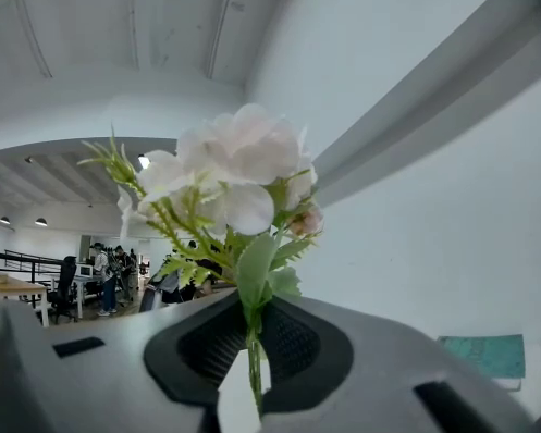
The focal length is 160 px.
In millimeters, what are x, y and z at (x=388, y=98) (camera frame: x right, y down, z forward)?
(349, -331, 361)

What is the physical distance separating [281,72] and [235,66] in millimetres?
1014

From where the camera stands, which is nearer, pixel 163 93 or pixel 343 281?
pixel 343 281

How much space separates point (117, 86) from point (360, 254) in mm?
2596

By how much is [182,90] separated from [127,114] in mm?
634

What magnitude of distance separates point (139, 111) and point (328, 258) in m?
1.957

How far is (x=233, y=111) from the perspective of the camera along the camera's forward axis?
1.519 meters

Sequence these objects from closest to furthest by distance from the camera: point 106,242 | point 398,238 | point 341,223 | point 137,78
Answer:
point 398,238 < point 341,223 < point 137,78 < point 106,242

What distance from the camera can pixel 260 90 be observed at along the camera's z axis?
1.216m

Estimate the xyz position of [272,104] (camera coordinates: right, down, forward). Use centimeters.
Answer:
(3.1, -77.9, 101.4)

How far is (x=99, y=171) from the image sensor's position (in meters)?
2.868

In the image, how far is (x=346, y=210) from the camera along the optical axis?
2.318 feet

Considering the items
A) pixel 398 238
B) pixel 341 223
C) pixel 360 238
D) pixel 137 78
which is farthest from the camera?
pixel 137 78

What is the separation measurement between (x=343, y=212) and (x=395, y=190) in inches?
9.98

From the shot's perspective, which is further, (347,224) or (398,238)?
(347,224)

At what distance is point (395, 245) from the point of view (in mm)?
505

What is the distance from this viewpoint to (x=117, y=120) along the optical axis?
0.982 meters

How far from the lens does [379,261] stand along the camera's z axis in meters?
0.560

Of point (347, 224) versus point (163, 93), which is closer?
point (347, 224)

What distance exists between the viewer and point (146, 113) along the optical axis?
1.118m

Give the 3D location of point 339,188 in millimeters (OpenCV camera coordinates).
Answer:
(323, -128, 746)

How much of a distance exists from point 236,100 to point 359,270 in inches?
76.52

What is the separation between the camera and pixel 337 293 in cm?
73.3
